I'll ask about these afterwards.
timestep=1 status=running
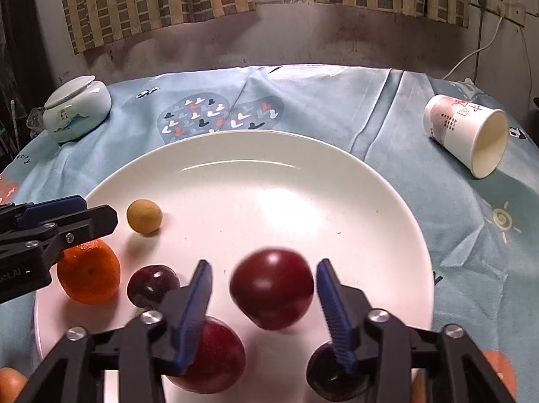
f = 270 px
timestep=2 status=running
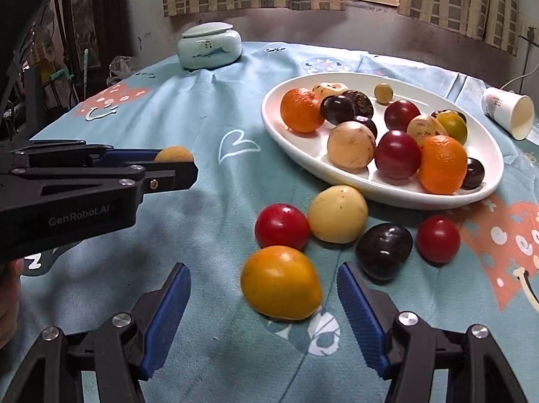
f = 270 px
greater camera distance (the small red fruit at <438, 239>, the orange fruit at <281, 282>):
The small red fruit
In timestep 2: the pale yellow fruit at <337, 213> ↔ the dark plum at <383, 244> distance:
3 cm
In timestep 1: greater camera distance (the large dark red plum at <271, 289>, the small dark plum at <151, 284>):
The small dark plum
